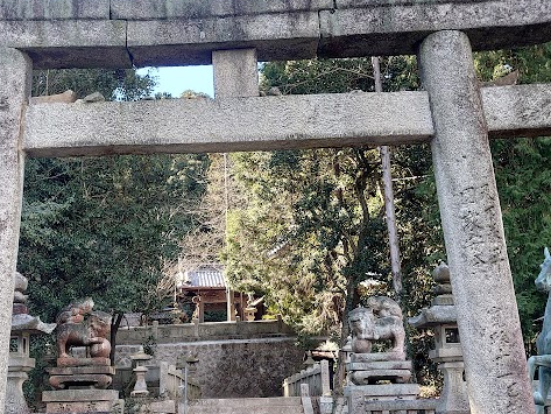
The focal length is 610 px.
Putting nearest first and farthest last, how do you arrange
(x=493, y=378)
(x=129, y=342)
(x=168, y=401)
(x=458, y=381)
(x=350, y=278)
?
(x=493, y=378)
(x=458, y=381)
(x=168, y=401)
(x=350, y=278)
(x=129, y=342)

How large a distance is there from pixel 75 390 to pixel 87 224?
6.00 meters

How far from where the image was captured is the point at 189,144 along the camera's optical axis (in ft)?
15.0

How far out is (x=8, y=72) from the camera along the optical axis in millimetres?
4623

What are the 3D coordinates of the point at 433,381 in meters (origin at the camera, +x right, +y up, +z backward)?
(4.49, -4.98, -17.32)

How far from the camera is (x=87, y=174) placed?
15.6 metres

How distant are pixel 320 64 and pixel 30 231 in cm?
1054

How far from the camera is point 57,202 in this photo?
14681mm

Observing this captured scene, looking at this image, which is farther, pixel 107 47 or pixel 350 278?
pixel 350 278

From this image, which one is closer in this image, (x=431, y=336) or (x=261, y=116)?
(x=261, y=116)

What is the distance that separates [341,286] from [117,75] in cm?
901

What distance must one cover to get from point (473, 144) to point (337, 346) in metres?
16.3

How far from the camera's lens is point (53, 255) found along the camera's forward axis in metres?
14.2

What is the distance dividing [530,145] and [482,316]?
12434mm

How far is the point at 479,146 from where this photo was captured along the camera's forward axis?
458 cm

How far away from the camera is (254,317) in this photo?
30.8m

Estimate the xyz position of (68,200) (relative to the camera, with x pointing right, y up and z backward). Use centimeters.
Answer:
(-499, 17, -1444)

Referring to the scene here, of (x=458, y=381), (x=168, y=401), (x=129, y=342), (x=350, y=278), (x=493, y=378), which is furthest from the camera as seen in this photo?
(x=129, y=342)

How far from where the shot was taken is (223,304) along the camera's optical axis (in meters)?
31.6

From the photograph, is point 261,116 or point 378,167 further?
point 378,167

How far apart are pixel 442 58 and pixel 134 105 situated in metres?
2.37

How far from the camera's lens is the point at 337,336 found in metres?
19.9

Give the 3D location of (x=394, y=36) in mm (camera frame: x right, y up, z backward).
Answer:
(915, 1312, -4961)
